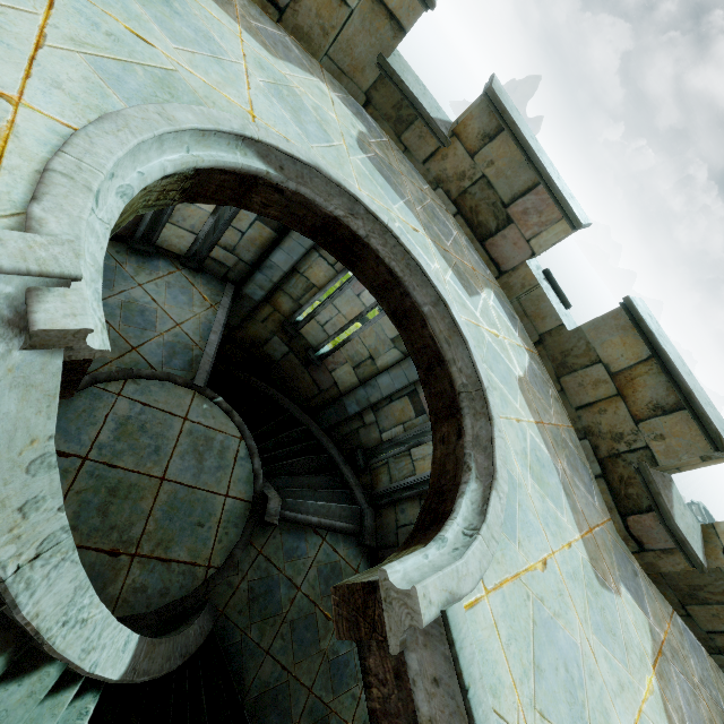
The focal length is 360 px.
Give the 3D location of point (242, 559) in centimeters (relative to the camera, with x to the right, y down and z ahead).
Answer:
(-185, 306, 561)

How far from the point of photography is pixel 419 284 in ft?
13.0

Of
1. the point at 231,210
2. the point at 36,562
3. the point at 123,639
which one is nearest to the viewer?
the point at 36,562

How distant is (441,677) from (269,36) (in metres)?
5.81

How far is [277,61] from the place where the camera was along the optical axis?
3855 millimetres

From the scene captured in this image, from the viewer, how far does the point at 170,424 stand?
577 cm

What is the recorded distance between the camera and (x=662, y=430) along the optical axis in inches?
180

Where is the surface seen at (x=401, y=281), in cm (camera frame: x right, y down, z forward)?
(43, -90, 402)

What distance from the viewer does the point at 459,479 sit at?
10.2ft

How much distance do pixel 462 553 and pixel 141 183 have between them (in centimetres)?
287

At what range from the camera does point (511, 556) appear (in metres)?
2.64

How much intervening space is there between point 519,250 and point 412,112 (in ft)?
8.76

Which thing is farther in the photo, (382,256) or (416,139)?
(416,139)

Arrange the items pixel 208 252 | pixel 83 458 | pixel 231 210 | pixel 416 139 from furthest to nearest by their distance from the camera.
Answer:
pixel 208 252
pixel 231 210
pixel 416 139
pixel 83 458

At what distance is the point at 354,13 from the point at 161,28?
2977mm

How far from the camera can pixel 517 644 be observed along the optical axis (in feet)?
7.32

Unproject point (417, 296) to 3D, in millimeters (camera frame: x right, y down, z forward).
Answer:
(610, -709, 3945)

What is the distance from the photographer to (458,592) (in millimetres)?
1996

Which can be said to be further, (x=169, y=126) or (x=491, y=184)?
(x=491, y=184)

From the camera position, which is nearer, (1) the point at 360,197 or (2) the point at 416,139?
(1) the point at 360,197

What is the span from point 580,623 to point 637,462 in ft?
8.65

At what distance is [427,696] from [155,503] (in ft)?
15.5

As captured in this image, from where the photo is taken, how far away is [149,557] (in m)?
4.82
